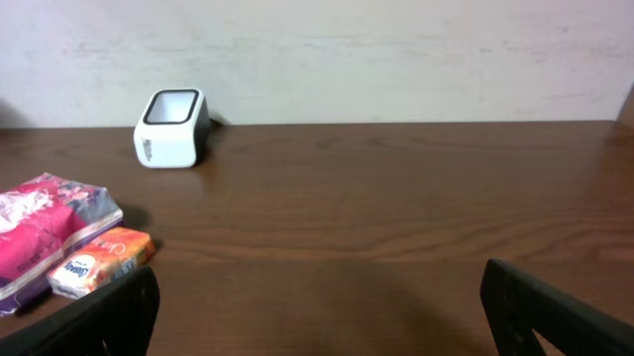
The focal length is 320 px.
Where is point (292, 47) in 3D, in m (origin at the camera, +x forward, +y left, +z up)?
(0.542, 0.036, 0.218)

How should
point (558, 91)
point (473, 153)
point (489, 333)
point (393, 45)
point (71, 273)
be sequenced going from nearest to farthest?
point (489, 333), point (71, 273), point (473, 153), point (393, 45), point (558, 91)

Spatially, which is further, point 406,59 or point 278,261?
point 406,59

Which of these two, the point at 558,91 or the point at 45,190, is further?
the point at 558,91

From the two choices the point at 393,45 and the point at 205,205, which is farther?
the point at 393,45

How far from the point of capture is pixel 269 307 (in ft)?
0.907

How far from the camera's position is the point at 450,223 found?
0.360 m

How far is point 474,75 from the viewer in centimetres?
56.1

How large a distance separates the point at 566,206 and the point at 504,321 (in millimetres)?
389

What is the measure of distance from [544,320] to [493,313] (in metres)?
0.021

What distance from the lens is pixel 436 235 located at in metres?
0.345

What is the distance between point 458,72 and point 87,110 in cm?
68.8

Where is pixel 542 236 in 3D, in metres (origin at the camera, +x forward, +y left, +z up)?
(0.339, -0.243, -0.064)

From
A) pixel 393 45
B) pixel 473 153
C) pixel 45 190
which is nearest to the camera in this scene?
pixel 45 190

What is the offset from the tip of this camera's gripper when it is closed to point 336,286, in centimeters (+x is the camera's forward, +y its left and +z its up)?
(19.8, -2.0, -6.5)

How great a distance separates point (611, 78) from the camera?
1.834 feet

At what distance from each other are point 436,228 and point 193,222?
277 millimetres

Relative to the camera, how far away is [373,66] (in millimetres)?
556

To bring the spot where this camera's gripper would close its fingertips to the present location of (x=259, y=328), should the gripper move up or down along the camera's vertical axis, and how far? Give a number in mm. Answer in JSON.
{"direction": "down", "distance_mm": 88}

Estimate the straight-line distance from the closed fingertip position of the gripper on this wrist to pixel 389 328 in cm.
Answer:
19.3

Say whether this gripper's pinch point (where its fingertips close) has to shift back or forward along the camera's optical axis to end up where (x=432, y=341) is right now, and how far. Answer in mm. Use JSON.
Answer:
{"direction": "forward", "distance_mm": 151}

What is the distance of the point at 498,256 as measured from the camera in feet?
1.037

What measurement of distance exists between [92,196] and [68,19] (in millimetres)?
399

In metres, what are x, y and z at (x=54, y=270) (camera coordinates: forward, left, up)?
(0.277, 0.226, -0.082)

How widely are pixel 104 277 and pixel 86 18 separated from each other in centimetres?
47.0

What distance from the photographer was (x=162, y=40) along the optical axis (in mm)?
539

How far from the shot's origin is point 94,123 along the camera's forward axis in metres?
0.622
